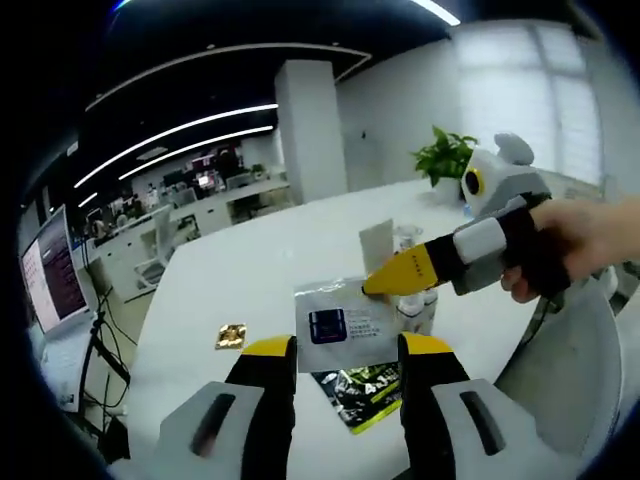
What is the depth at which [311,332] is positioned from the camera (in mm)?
125

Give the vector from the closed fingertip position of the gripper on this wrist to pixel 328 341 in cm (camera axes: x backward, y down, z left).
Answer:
(0.4, 0.8, 0.5)

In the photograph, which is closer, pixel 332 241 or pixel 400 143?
pixel 332 241

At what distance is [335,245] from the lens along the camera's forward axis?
0.65 m

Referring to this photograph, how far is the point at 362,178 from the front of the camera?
3419mm

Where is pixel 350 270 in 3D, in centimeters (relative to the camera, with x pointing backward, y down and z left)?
(-51.6, 5.9, -2.2)

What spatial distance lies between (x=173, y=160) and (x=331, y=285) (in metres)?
5.93

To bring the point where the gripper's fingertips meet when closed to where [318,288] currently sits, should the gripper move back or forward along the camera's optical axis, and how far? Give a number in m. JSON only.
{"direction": "forward", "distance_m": 0.025}

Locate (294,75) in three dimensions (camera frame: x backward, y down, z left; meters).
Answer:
(-2.066, -2.251, 0.619)

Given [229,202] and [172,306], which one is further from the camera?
[229,202]

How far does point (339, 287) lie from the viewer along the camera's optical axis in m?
0.15

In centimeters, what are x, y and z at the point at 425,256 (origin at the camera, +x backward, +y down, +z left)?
(-12.3, 0.6, -5.2)

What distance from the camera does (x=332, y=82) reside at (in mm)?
2330

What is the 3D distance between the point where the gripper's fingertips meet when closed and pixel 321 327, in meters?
0.01

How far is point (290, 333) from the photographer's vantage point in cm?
34.8

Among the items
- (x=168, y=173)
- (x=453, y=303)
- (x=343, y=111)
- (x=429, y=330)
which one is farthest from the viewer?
(x=168, y=173)

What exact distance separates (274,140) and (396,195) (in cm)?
514.5

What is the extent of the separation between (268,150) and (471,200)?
5892 millimetres

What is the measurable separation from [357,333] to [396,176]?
3024 mm

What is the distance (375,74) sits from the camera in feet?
7.80

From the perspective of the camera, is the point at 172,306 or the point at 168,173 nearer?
the point at 172,306

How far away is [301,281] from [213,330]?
9.40 inches

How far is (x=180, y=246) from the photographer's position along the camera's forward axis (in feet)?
2.86

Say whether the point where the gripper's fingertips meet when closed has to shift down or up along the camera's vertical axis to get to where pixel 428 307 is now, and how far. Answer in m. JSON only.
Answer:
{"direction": "down", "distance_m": 0.032}

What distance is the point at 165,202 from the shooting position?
322.5 centimetres

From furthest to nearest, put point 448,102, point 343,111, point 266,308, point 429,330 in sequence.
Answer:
point 343,111 → point 448,102 → point 266,308 → point 429,330

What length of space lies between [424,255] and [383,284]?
3.2 centimetres
